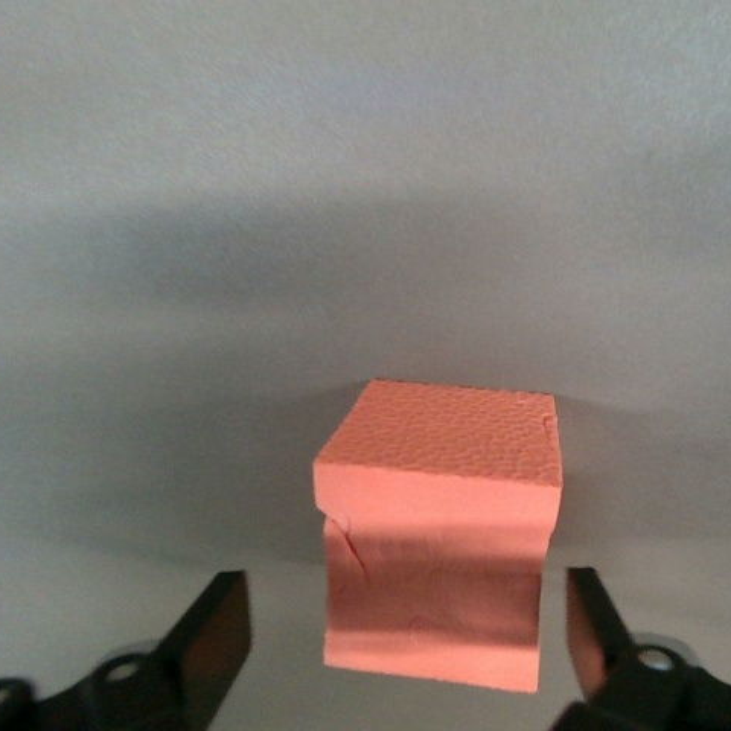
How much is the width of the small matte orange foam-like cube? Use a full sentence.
A gripper closing on the small matte orange foam-like cube needs an opening of about 2.1 inches.

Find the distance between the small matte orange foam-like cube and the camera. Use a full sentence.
Seen from the camera, the small matte orange foam-like cube lies at a depth of 5.4 inches.

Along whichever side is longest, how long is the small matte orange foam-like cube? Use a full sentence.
Along its longest axis, the small matte orange foam-like cube measures 3.2 inches.

